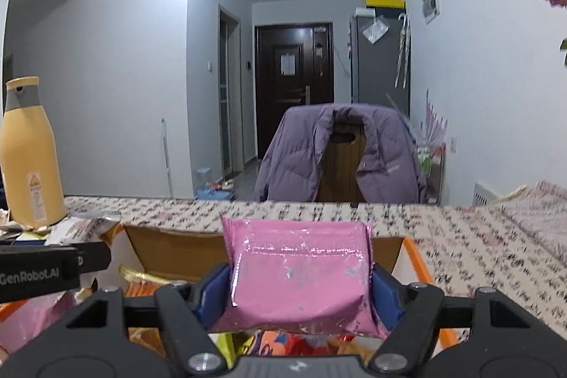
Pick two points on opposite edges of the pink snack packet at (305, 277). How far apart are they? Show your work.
Real span ~ 5.8 cm
Opposite edges: (230, 274), (370, 280)
Apparent span = sqrt((370 - 230)**2 + (280 - 274)**2) = 140 px
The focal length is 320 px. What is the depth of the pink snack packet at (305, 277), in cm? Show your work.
Depth = focal length * real span / apparent span = 320 * 5.8 / 140 = 13.3 cm
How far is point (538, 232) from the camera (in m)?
0.41
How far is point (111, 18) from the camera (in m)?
2.34
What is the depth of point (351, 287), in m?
0.12
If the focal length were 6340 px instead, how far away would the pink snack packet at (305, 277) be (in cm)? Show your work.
Depth = focal length * real span / apparent span = 6340 * 5.8 / 140 = 262.7 cm
